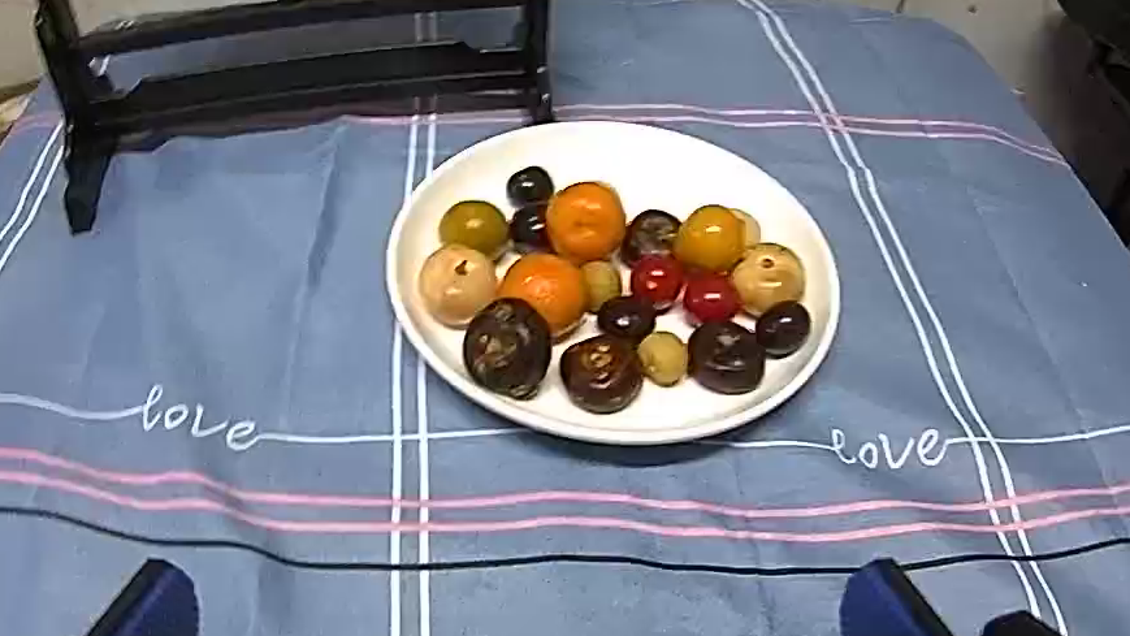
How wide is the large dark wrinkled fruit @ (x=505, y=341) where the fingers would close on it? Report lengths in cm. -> The physical width of the large dark wrinkled fruit @ (x=505, y=341) comes out to 4.4 centimeters.
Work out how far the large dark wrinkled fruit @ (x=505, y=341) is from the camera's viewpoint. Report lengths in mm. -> The z-distance from the camera to the large dark wrinkled fruit @ (x=505, y=341) is 390 millimeters.
